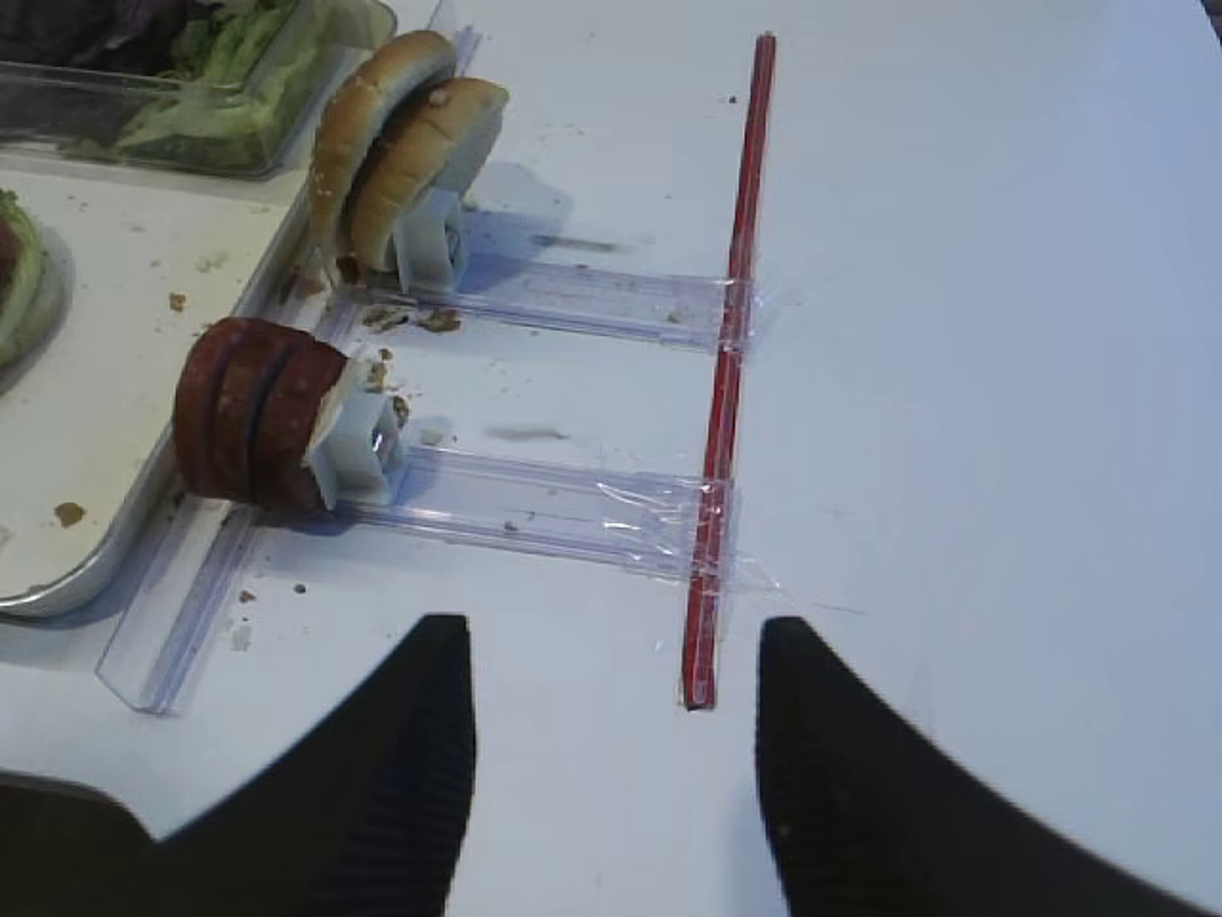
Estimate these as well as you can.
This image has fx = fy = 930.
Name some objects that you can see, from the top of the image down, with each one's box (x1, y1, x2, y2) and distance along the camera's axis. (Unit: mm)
1. clear plastic container: [0, 0, 395, 178], 427 mm
2. white tray: [0, 0, 395, 617], 410 mm
3. clear plastic rail: [97, 0, 760, 714], 323 mm
4. green lettuce: [113, 4, 325, 172], 428 mm
5. red strip: [682, 34, 775, 711], 323 mm
6. white plastic block: [393, 187, 468, 294], 377 mm
7. green lettuce: [0, 191, 50, 367], 367 mm
8. brown burger patty: [0, 220, 23, 300], 381 mm
9. brown burger patty: [172, 319, 254, 499], 291 mm
10. brown burger patty: [210, 325, 313, 502], 296 mm
11. brown burger patty: [252, 340, 348, 512], 301 mm
12. white plastic block: [306, 357, 407, 510], 310 mm

